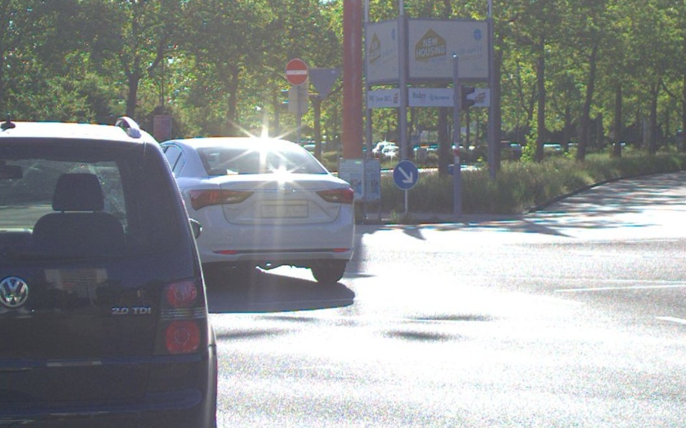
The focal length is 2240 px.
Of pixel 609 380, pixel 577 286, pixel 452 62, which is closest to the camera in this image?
pixel 609 380

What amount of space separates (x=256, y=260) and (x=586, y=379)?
23.8ft

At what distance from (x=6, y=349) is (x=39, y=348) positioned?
0.44ft

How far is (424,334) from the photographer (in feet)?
56.2

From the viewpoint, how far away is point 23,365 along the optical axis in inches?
324

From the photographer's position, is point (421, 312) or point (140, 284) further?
point (421, 312)

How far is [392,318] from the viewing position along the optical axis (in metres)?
18.4

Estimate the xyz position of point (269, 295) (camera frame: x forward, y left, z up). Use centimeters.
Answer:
(2090, 68, -76)

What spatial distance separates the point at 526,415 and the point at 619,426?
0.61 meters

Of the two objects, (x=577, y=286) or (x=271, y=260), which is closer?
(x=271, y=260)

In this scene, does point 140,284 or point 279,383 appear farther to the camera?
point 279,383

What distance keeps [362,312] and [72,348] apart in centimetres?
1087

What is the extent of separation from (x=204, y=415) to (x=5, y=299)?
860mm

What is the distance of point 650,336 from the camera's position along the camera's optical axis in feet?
55.6

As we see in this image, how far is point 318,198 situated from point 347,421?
29.1 ft

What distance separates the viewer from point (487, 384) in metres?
13.8

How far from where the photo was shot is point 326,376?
46.9 feet

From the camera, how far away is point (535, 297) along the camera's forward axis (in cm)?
2050

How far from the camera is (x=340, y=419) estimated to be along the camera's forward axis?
40.0 feet

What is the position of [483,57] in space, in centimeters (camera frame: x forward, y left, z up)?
(5628, -354, 392)

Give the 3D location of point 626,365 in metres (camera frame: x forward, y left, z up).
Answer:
(15.03, -1.90, -1.01)

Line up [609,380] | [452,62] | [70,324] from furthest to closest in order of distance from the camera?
1. [452,62]
2. [609,380]
3. [70,324]

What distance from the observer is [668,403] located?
12.9 metres
